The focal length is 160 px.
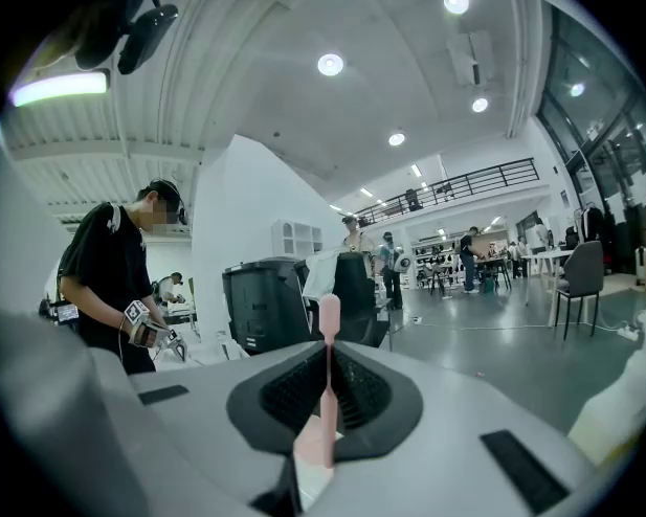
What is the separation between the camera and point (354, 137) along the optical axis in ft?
14.87

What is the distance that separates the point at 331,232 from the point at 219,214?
2.63m

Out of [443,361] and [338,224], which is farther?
[338,224]

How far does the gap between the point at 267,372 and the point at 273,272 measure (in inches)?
43.12

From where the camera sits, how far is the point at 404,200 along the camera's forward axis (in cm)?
542.0

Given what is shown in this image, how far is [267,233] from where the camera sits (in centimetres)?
248.7

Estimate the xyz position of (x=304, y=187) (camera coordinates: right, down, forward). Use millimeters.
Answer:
(-425, -1569, 3338)

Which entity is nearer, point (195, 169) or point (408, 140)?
point (195, 169)

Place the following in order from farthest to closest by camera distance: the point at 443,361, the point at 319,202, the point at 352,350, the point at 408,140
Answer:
1. the point at 408,140
2. the point at 319,202
3. the point at 443,361
4. the point at 352,350

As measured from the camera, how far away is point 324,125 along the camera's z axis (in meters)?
4.06

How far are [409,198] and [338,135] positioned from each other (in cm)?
338.8

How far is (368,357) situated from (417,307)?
3483 millimetres

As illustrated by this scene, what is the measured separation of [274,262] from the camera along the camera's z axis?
1.12m

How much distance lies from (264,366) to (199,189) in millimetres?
1757

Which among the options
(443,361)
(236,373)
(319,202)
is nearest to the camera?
(236,373)

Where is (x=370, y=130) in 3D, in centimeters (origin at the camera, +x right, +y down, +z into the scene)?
(147.9, -418.0, 419.5)

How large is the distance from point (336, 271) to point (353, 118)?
533.4 cm

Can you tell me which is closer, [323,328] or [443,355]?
[323,328]

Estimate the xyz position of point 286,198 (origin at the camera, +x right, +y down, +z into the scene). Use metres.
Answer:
(-0.704, -1.153, 2.893)

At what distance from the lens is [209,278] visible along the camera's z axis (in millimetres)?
1184

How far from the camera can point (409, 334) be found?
1733 millimetres

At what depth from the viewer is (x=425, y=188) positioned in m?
4.82

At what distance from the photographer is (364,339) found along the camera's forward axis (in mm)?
823
